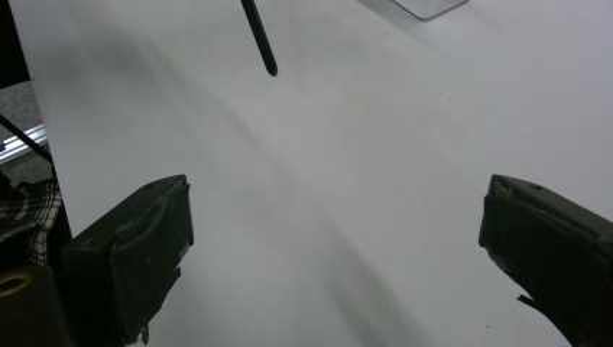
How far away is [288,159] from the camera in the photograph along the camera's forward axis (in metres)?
0.20

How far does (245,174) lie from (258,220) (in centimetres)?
3.3

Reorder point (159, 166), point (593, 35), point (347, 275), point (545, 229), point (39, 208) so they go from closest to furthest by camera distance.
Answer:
point (545, 229), point (347, 275), point (159, 166), point (593, 35), point (39, 208)

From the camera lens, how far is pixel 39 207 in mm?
271

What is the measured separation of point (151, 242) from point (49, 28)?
322mm

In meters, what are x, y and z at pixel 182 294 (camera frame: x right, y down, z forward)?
(-0.063, 0.062, 0.160)

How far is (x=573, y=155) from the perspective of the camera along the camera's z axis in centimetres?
19.1

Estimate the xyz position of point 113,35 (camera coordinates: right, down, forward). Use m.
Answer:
(-0.168, -0.120, 0.272)

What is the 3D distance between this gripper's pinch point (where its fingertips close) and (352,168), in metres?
0.08

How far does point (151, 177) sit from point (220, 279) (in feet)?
0.27

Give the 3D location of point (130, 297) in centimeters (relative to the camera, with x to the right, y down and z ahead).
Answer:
(-3.5, 2.5, 6.3)

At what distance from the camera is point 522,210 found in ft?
0.25

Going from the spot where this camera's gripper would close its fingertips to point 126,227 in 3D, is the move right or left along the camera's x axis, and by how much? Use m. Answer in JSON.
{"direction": "left", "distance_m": 0.046}

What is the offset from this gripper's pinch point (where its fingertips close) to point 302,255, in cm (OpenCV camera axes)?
(-1.0, 3.7, 5.5)

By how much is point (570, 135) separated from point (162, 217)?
0.785 feet

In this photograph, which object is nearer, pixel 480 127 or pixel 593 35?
pixel 480 127

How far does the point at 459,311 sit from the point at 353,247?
0.189ft

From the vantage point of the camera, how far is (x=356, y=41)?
0.835ft

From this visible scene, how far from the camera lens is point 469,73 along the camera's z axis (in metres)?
0.23

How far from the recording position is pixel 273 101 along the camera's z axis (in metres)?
0.22

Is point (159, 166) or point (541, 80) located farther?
point (541, 80)

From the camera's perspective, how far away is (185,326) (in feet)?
0.50

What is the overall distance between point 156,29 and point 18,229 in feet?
0.62

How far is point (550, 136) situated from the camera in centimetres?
19.8

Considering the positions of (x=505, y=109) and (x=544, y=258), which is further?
(x=505, y=109)

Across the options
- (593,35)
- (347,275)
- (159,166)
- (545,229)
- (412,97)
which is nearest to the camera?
(545,229)

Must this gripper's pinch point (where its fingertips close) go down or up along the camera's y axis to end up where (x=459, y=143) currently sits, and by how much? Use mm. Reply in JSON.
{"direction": "up", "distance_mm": 25}
